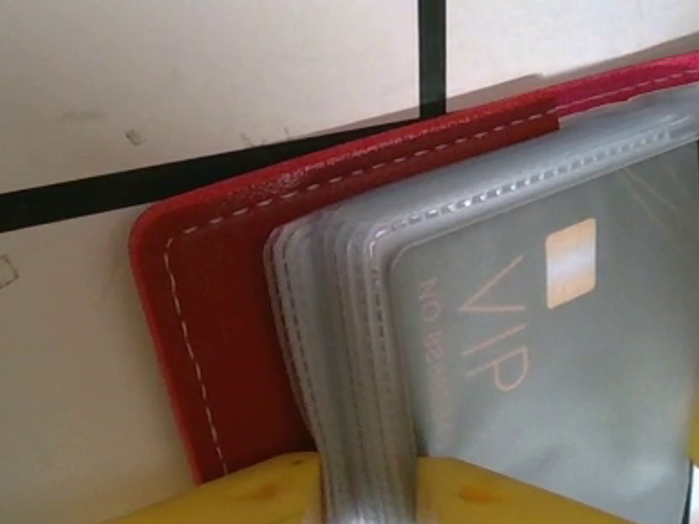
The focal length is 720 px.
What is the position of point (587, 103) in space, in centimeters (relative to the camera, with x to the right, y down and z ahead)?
(3.2, -2.2, 9.6)

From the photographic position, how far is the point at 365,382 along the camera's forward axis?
3.34 inches

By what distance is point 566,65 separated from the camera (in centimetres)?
9.6

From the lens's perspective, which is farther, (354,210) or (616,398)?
(616,398)

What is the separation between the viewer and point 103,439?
0.085 meters

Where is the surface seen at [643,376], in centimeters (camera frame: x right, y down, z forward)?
(4.4, 1.7, 10.8)

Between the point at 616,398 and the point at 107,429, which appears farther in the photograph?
the point at 616,398

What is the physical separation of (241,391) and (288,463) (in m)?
0.011

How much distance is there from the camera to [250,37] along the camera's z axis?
7.5cm

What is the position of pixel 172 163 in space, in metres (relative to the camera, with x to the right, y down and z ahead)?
(-0.019, -0.011, 0.076)

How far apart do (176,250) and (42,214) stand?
0.014m

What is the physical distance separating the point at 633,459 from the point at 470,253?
5.4 centimetres

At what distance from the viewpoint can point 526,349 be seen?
3.66 inches

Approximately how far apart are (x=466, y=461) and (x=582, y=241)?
1.29 inches

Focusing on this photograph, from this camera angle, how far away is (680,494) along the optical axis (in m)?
0.124

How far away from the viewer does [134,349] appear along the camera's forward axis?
8.2 cm

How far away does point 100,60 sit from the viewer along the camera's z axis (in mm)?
69

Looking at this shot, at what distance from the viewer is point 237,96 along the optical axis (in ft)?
0.252

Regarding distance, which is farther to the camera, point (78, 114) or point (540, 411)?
point (540, 411)

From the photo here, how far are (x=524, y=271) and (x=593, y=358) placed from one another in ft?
0.069

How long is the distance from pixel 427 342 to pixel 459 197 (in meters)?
0.017
